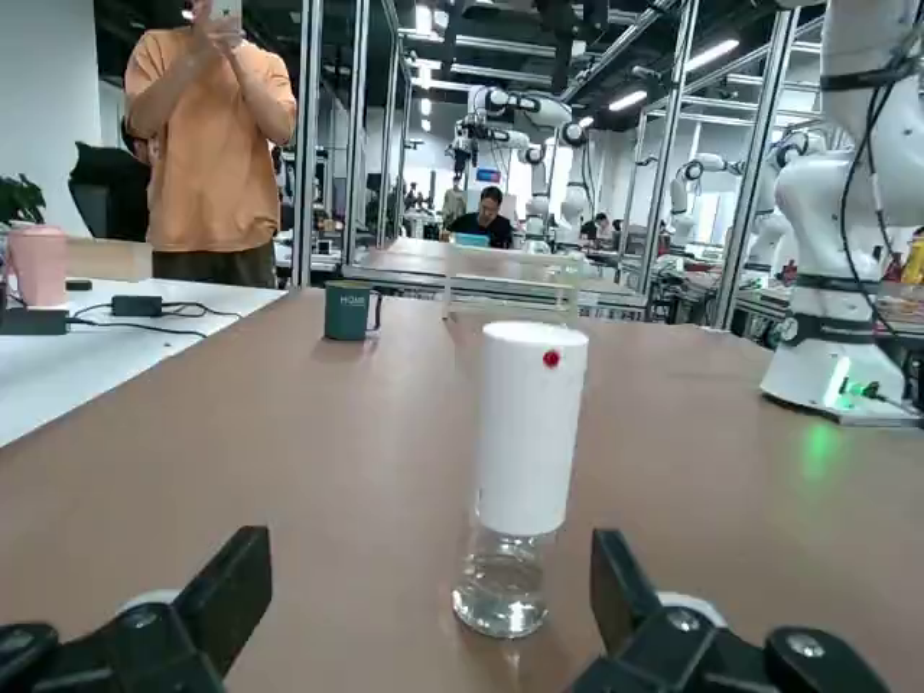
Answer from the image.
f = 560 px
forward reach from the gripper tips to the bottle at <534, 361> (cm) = 14.1
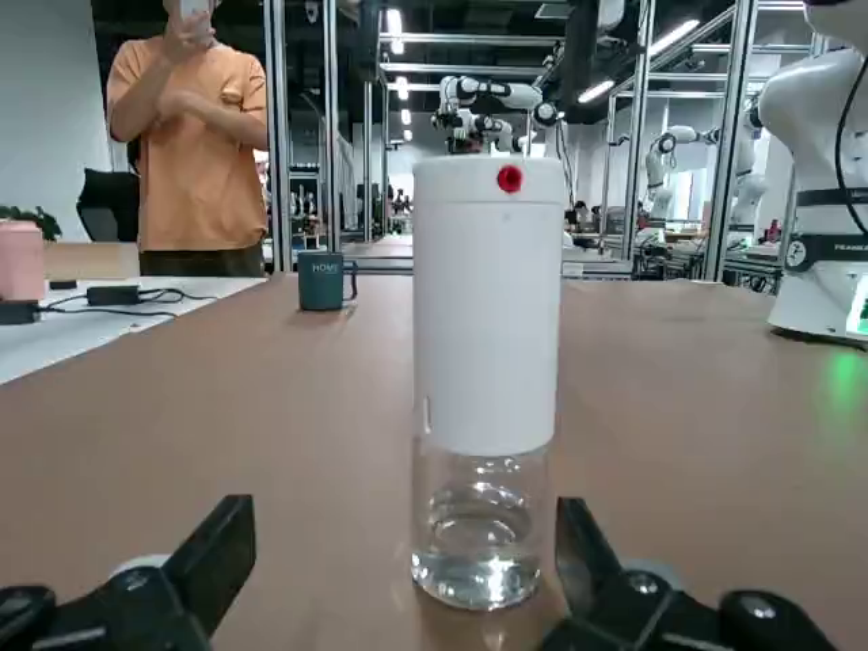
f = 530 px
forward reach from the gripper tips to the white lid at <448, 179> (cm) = 4.3
